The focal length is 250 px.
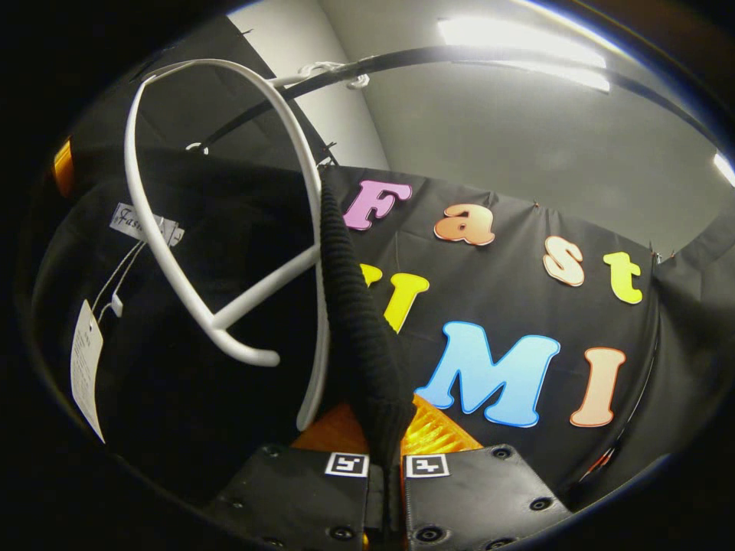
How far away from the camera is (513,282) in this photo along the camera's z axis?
0.708 meters

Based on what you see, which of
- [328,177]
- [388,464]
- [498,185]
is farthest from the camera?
[498,185]

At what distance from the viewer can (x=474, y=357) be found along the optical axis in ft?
1.928

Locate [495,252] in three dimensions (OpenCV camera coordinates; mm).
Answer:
(462, -96, 796)

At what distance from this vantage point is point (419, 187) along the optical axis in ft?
3.673

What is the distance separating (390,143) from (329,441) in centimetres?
311.8

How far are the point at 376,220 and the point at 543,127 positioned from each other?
188.5cm

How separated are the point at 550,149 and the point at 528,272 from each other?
1.824 metres

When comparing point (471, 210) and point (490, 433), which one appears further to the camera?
point (471, 210)

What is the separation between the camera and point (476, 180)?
2.341 meters

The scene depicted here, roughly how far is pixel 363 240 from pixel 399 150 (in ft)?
7.470

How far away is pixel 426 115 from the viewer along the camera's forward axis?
1915mm

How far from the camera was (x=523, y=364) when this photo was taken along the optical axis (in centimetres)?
53.2

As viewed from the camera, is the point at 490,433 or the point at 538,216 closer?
the point at 490,433

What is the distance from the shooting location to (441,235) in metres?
0.899

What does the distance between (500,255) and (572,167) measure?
1.855 meters

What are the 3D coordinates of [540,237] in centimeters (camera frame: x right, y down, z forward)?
(68.8, -18.0, 79.6)

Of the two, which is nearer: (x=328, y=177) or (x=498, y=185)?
(x=328, y=177)

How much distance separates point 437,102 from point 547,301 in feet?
7.380

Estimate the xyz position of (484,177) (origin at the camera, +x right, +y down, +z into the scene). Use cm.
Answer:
(124.3, -123.1, 224.6)

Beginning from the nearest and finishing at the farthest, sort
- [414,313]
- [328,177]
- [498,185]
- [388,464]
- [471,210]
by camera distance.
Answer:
1. [388,464]
2. [414,313]
3. [471,210]
4. [328,177]
5. [498,185]

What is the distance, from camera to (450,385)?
0.555 meters

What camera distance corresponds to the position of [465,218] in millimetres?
933
